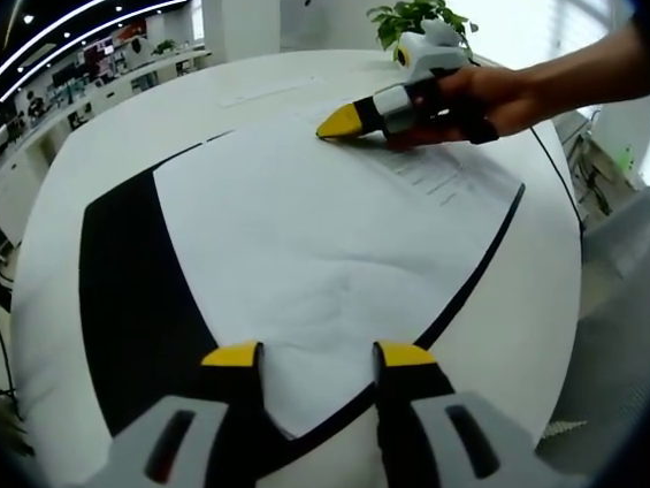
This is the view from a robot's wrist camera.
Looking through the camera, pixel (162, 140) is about 11 inches away.
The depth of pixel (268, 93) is 16 inches.
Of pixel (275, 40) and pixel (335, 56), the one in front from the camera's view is pixel (335, 56).
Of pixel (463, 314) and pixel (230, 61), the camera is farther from pixel (230, 61).
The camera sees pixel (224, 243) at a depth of 7 inches.
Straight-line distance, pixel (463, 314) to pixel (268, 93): 18 inches.
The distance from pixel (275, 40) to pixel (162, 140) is 116 inches.
